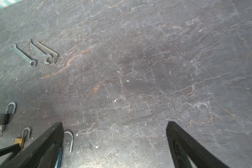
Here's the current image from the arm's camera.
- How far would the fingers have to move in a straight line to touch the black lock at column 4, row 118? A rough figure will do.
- around 39 cm
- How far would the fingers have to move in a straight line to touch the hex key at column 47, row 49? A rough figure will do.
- around 34 cm
